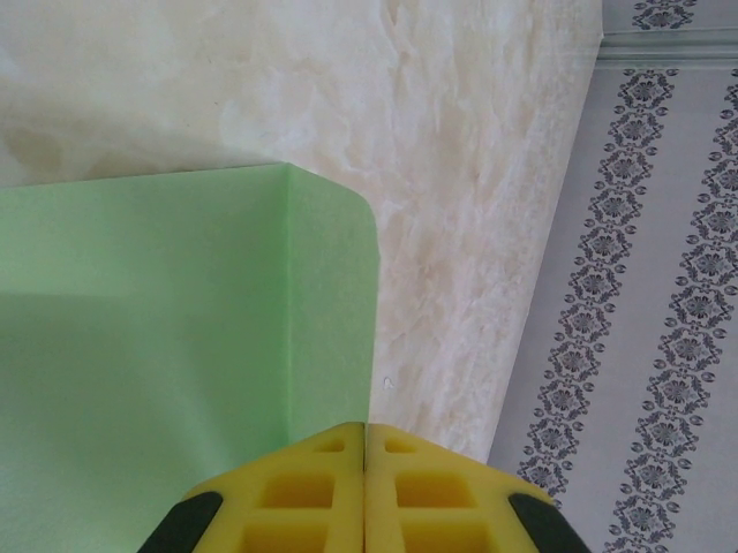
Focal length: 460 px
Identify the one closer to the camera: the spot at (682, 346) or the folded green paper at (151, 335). The folded green paper at (151, 335).
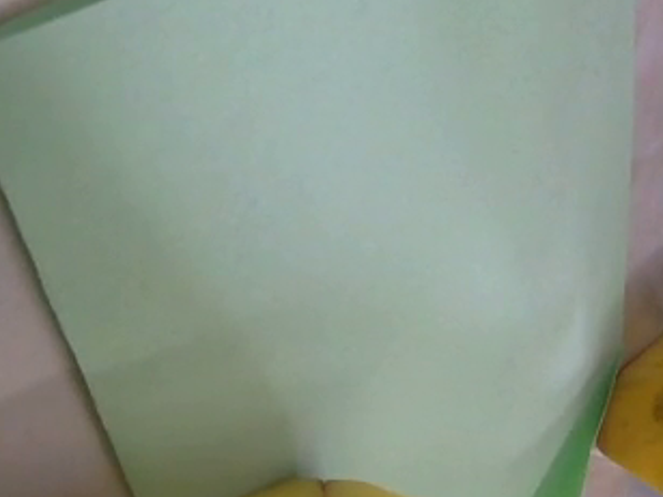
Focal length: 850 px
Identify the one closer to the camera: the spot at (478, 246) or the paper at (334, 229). The paper at (334, 229).
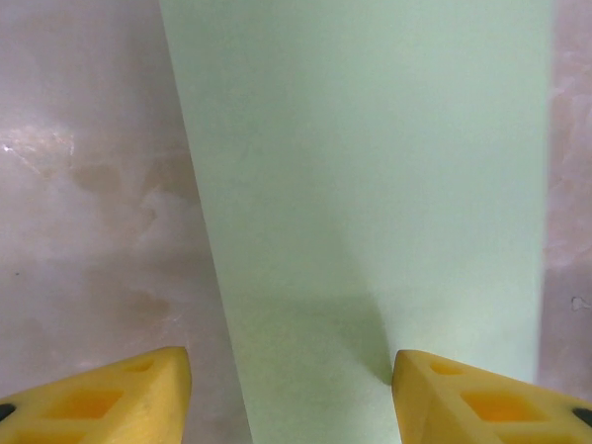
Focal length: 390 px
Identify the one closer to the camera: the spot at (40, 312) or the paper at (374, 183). The spot at (40, 312).
